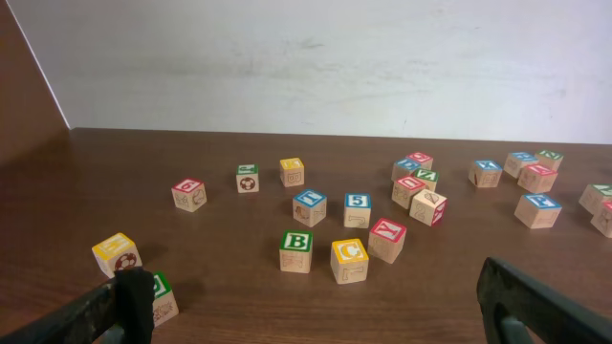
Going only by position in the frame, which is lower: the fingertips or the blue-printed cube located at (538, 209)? the fingertips
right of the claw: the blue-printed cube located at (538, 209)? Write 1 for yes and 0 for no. 1
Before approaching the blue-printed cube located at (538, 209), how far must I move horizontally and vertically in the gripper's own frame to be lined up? 27.6 cm to the right, 12.8 cm down
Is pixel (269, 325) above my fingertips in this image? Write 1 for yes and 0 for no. 0
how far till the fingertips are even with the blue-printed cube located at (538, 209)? 23.8 cm
